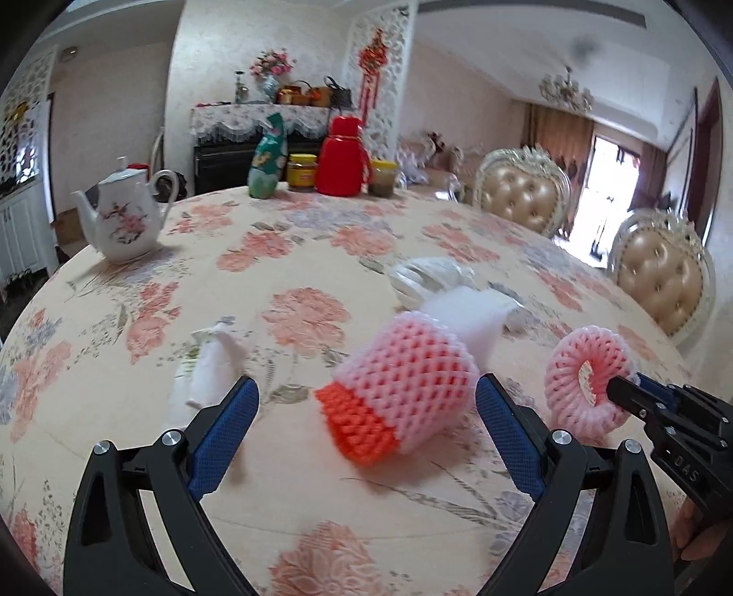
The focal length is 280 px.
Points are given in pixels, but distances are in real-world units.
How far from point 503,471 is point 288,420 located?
16.2cm

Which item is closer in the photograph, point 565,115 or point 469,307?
point 469,307

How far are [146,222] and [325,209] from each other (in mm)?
406

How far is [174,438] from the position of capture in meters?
0.062

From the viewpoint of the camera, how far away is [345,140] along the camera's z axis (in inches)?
27.39

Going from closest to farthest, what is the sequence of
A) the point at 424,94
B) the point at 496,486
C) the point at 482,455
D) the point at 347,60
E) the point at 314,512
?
the point at 314,512, the point at 496,486, the point at 482,455, the point at 347,60, the point at 424,94

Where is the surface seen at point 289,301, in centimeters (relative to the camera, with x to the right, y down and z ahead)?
(-9.0, -0.2, 30.9)

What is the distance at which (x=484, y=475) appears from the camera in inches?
6.33

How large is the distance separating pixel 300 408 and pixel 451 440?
0.116 m

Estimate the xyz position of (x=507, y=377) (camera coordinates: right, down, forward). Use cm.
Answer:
(13.6, 7.3, 24.8)

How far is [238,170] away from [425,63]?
116.92 inches

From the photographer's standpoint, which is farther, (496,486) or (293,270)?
(293,270)

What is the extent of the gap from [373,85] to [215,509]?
9.472ft

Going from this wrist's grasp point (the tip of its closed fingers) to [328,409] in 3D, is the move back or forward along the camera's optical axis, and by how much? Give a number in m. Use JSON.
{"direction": "forward", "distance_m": 0.032}

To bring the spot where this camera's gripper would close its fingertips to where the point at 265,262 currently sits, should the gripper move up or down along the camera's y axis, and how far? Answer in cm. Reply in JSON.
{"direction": "up", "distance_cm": 9.2}

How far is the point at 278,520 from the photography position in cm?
12.2

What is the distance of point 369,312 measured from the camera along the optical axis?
31.4 centimetres

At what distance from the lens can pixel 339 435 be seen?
0.561ft

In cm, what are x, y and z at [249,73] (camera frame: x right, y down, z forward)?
(-106.7, -205.1, 172.6)

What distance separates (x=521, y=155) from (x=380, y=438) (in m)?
1.529

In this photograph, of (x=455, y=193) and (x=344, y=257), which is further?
(x=455, y=193)

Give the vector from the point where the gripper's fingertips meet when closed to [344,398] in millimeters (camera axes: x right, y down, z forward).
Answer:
(-15, 22, 33)

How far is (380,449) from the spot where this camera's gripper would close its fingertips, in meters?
0.051

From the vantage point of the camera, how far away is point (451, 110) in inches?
133.02

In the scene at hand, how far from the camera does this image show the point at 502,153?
1.227m

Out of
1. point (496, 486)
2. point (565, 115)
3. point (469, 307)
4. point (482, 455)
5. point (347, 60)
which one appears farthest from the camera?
point (565, 115)

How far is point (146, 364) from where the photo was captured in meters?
0.193
